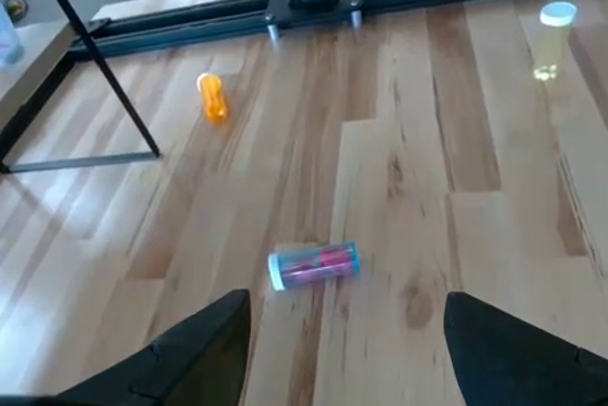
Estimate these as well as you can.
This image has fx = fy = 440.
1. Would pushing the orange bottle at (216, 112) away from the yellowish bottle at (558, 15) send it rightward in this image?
No.
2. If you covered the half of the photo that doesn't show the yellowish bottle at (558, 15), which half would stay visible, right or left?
Right.
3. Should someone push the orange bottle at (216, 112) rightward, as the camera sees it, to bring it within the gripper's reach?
Yes.
